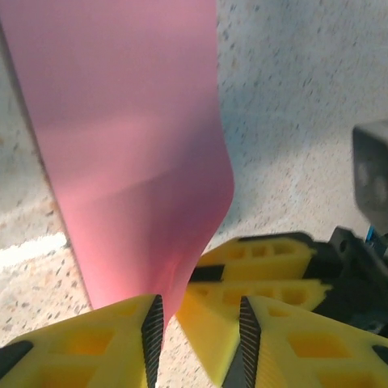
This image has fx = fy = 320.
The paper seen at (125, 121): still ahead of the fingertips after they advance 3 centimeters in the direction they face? Yes
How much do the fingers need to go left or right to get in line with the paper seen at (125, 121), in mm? 32 millimeters to the left, more or less.
